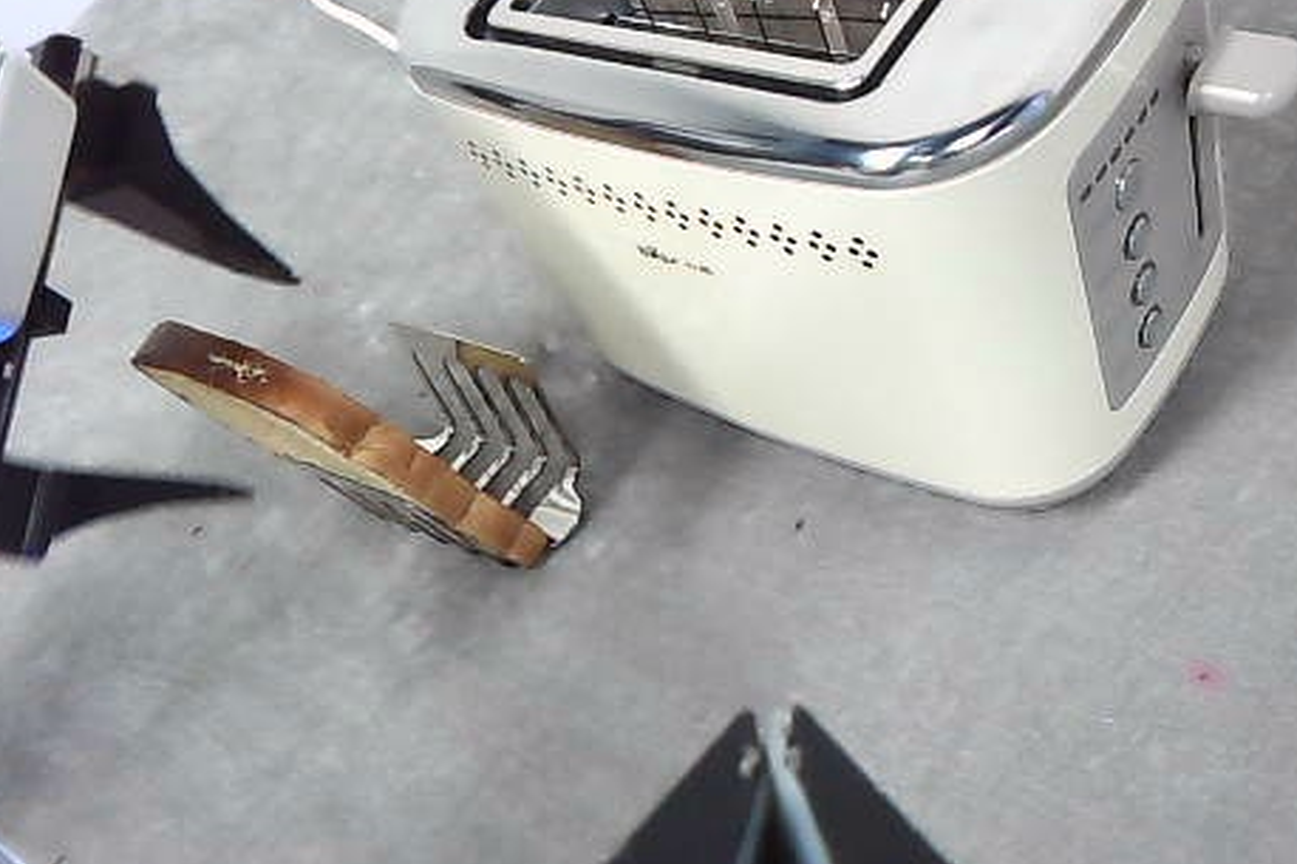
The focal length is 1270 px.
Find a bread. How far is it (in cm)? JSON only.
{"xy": [276, 403], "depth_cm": 41.0}
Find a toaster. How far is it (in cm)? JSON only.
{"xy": [842, 111], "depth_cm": 32.9}
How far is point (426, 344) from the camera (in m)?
0.564
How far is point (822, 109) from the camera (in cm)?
33.3
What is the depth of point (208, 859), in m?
0.496
